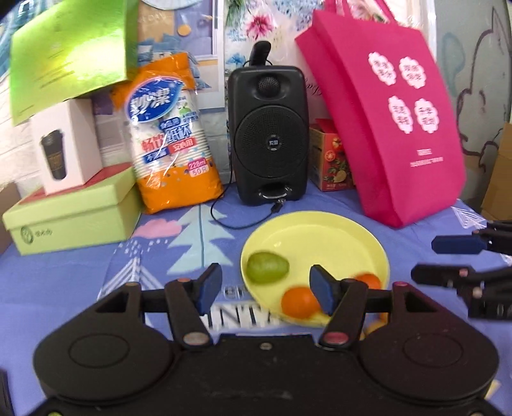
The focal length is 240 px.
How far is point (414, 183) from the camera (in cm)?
37.0
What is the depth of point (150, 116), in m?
0.363
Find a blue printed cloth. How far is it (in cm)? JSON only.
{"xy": [86, 275], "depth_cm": 29.2}
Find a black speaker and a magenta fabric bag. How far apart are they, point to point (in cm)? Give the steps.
Black speaker: at (267, 103), depth: about 35.7 cm
Magenta fabric bag: at (377, 75), depth: about 36.3 cm
Difference in the image plane: about 22.5 cm
Depth difference = 36.3 - 35.7 = 0.6 cm
Straight-line distance = sqrt(difference in the image plane^2 + depth difference^2) = sqrt(22.5^2 + 0.6^2) = 22.5 cm
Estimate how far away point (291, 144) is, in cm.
39.4
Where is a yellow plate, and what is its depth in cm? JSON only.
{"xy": [308, 239], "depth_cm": 36.3}
